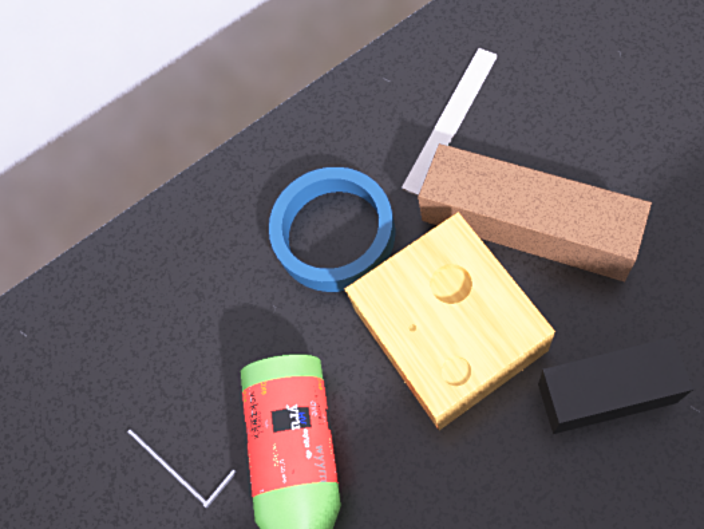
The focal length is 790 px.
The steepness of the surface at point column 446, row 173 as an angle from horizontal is 0 deg.
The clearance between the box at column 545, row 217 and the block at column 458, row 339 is 6 mm.
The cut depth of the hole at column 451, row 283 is 8 mm.
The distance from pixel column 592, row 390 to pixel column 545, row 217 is 127 mm.
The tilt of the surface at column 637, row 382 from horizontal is 0 deg.
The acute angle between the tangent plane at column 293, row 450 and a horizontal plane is 15 deg.
